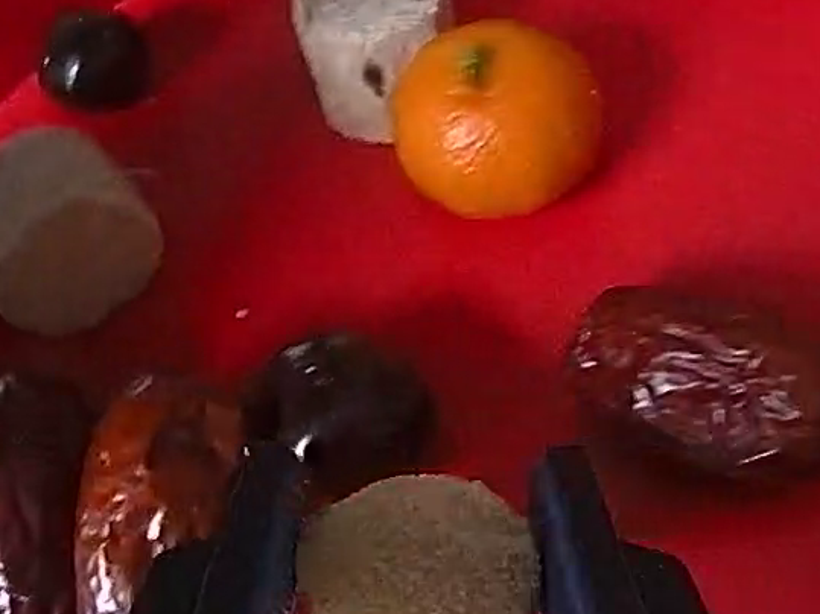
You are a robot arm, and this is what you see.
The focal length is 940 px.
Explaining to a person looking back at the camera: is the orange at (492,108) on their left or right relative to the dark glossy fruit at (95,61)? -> left
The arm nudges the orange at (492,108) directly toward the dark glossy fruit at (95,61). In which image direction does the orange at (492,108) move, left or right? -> left
